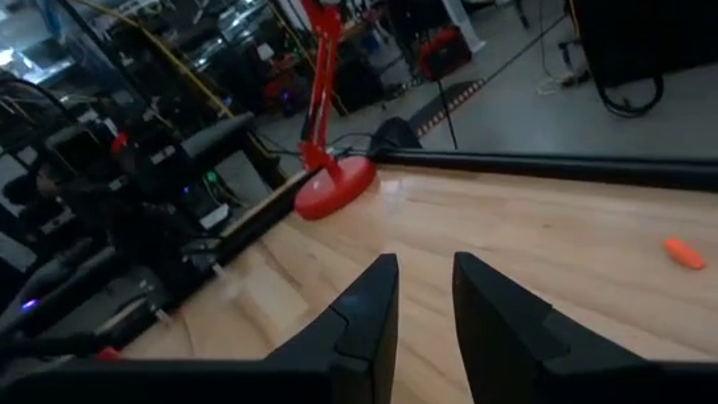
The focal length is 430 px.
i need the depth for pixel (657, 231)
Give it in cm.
I'd estimate 30cm.

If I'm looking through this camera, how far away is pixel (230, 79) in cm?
It's roughly 519cm from the lens.

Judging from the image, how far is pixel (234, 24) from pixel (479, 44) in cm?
Just about 282cm.

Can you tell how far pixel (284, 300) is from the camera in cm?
I'd estimate 52cm.

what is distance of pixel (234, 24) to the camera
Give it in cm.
Roughly 505cm from the viewpoint.

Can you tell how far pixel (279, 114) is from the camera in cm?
It's 544cm away.

